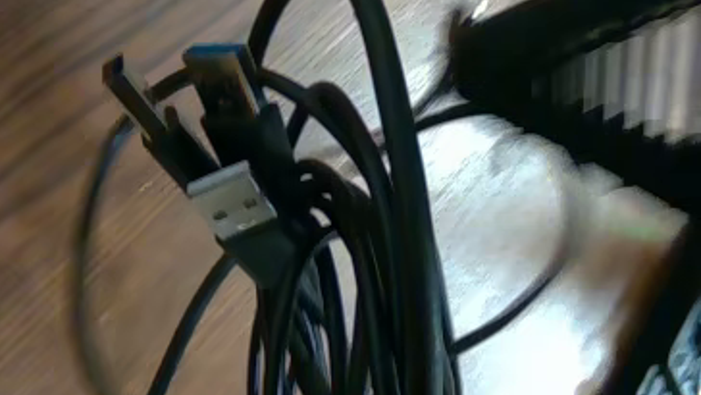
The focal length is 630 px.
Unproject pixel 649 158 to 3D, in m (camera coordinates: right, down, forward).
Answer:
(0.062, -0.008, 0.123)

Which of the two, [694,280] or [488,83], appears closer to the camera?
[488,83]

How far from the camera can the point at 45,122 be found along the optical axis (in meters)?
0.19

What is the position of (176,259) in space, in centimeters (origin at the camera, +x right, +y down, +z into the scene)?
(-5.8, 2.1, 21.8)

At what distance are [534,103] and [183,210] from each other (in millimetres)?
128

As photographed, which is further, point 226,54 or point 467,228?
point 467,228

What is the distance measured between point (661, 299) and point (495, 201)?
200 mm

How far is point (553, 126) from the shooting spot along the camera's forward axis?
0.14 m

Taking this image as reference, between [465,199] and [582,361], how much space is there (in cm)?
15.6

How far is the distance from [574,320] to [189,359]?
239 millimetres

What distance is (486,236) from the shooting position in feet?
1.02

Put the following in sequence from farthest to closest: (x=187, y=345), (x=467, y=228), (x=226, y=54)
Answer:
(x=467, y=228), (x=187, y=345), (x=226, y=54)

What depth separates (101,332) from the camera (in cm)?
20.5

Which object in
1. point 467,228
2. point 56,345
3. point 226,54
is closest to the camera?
point 226,54

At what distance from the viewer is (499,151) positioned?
0.31m

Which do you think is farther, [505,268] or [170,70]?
[505,268]

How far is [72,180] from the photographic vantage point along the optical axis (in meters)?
0.20

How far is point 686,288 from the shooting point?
1.374 ft

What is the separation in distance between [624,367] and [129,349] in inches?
12.96

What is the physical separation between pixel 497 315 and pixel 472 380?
3.6cm

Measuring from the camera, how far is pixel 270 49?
0.23 meters

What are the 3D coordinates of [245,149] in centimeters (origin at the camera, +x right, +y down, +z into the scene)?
(-2.0, -0.9, 12.8)

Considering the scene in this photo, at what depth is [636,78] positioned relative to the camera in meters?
0.12
